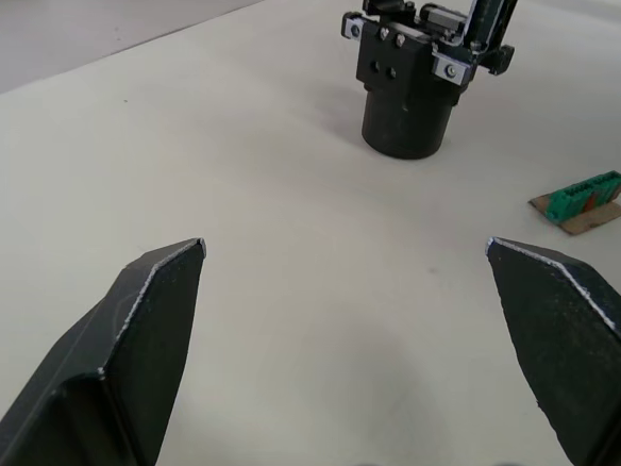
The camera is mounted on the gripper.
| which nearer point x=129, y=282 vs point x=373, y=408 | point x=129, y=282 |
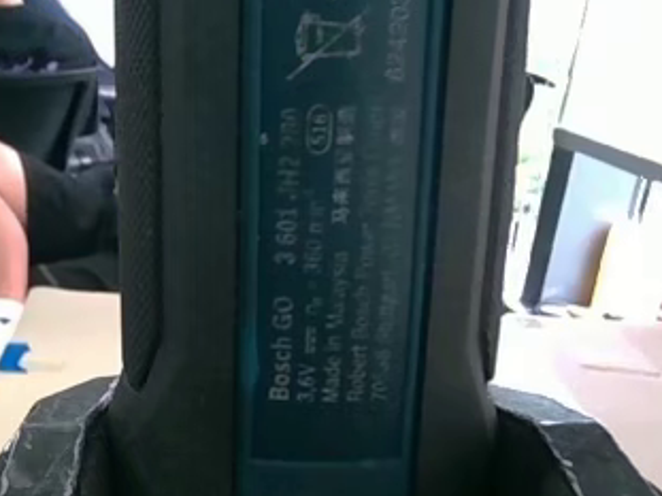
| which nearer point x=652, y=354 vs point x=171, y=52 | point x=171, y=52 |
